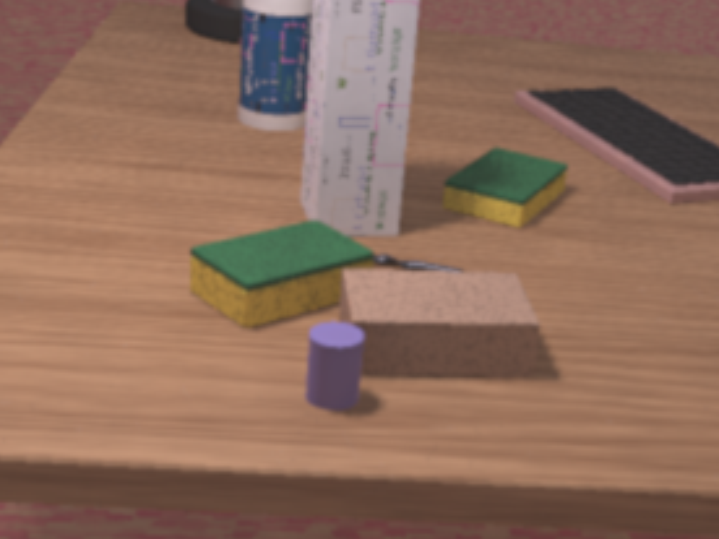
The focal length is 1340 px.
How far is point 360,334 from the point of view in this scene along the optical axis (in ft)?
2.662

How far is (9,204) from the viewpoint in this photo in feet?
3.505

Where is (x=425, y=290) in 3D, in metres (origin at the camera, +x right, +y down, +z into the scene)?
(0.044, 0.014, 0.885)

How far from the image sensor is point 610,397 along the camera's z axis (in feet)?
2.781

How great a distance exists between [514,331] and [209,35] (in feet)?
2.657

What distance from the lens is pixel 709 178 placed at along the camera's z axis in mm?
1200

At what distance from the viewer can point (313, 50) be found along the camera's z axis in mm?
1048

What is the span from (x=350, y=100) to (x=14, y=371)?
1.063 ft

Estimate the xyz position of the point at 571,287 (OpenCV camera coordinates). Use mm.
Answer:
(159, 14, 998)

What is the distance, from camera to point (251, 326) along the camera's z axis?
90.3cm

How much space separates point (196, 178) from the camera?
1.149 meters

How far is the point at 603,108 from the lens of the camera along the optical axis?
1379mm

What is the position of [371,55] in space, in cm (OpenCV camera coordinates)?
(0.9, -15.9, 99.8)

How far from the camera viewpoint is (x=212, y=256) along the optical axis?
3.027 feet

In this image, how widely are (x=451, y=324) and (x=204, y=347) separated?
16.0cm
